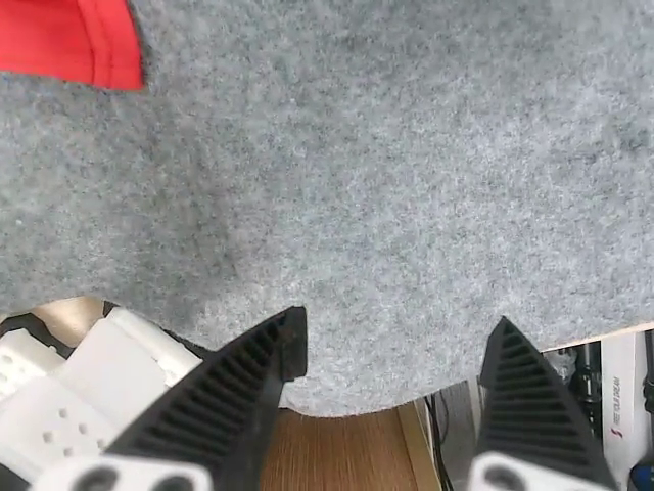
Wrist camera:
Estimate the depth separation of the spot at pixel (194,202) relative to the spot at pixel (128,75). (in millimeters) Return JSON. Answer: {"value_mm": 29}
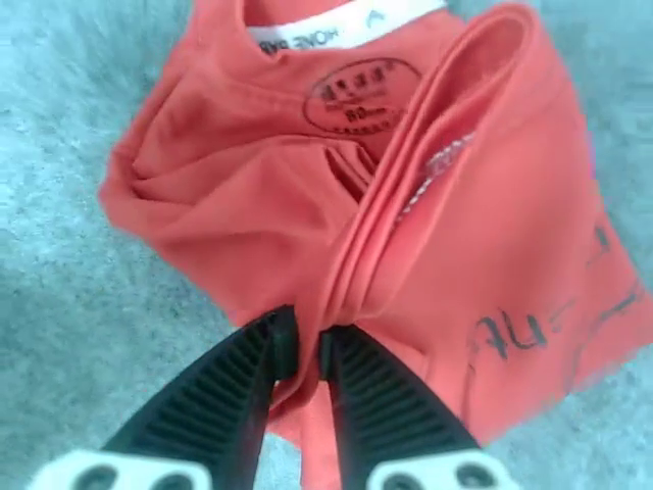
Estimate the depth separation of the spot at pixel (230,351) relative to the spot at pixel (234,466). (in millimeters) Return JSON. Answer: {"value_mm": 30}
